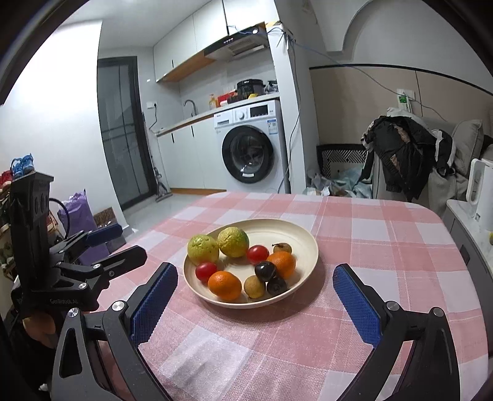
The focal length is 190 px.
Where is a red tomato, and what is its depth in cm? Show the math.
Location: (257, 254)
Endpoints: (247, 258), (267, 249)
Span in the image = √((267 - 247)² + (258 - 249)²) = 22 px
Actual span ≈ 3.1 cm
Depth = focal length × actual span / span in the image = 190 × 3.1 / 22 = 26.8 cm
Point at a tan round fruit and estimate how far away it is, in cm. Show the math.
Location: (254, 287)
Endpoints: (245, 280), (263, 295)
Span in the image = √((263 - 245)² + (295 - 280)²) = 23 px
Actual span ≈ 2.8 cm
Depth = focal length × actual span / span in the image = 190 × 2.8 / 23 = 23.1 cm
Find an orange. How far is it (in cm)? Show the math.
Location: (223, 284)
Endpoints: (211, 275), (239, 295)
Span in the image = √((239 - 211)² + (295 - 275)²) = 34 px
Actual span ≈ 4.0 cm
Depth = focal length × actual span / span in the image = 190 × 4.0 / 34 = 22.4 cm
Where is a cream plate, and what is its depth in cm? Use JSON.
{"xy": [262, 231], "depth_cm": 35.6}
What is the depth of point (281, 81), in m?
1.290
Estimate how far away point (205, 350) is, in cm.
15.9
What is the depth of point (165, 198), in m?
2.393
